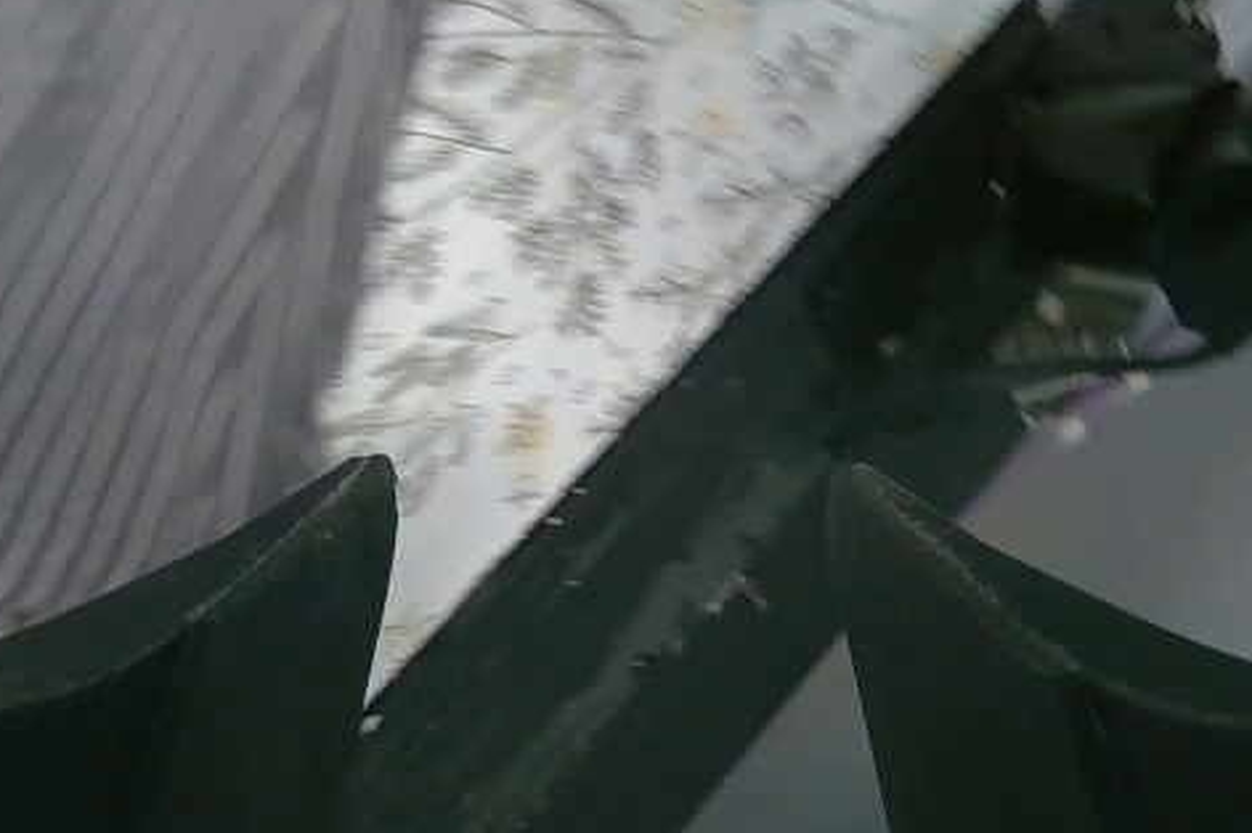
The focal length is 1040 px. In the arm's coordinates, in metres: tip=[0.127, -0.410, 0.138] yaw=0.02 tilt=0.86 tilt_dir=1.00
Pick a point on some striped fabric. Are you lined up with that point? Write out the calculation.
Striped fabric: pixel (75, 327)
Spot straight below the gripper: (348, 350)
Error right in the image ~ -0.058 m
Error up in the image ~ 0.011 m
Image right, in the arm's axes = (cos(yaw), sin(yaw)) = (cos(0.02), sin(0.02)) = (1.000, 0.020)
Image up, in the arm's axes = (-sin(yaw), cos(yaw)) = (-0.020, 1.000)
Move = error right * image right + error up * image up = -0.058 * (1.000, 0.020) + 0.011 * (-0.020, 1.000) = (-0.058, 0.010) m
Target = tip + move = (0.127, -0.410) + (-0.058, 0.010) = (0.069, -0.400) m
Distance to move = sqrt((-0.058)**2 + 0.010**2) = 0.059 m
Lined up (within 0.02 m)? 0.059 >= 0.02, so no
